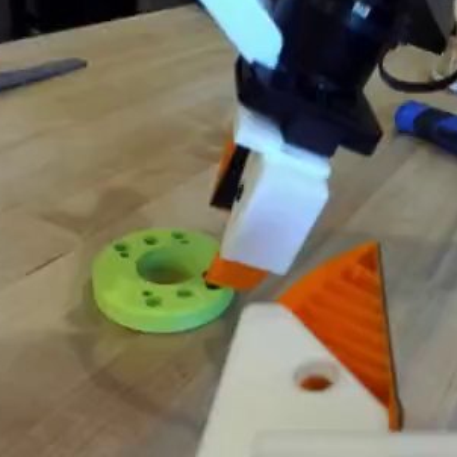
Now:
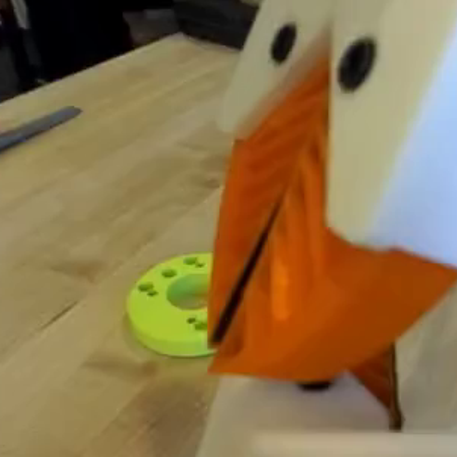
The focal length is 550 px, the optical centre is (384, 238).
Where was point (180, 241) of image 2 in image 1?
[176, 208]
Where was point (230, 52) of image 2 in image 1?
hidden
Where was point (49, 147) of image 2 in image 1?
[50, 95]
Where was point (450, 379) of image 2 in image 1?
[432, 382]
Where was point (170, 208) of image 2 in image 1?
[168, 174]
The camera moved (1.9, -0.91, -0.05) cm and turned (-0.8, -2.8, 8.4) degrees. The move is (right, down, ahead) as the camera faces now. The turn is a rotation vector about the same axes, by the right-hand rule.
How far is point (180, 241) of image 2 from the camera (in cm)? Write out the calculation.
Same point in image 1: (176, 208)
Lens distortion: small
Corrected for the turn = (176, 208) rotated by (0.8, 2.8, -8.4) degrees = (203, 229)
Shift in x = 203 - 180 = 23 px
Pixels from centre = 203 - 384 = -181 px
Depth = (focal length × move right - pixels from centre × move ahead) / shift = (550 × 1.9 - (-181) × (-0.05)) / 23 = (1045 - 9.05) / 23 = 1035.95 / 23 = 45.0 cm
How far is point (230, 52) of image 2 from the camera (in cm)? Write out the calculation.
Same point in image 1: hidden, so can't triangulate
Depth by eye ≈ 81.6 cm
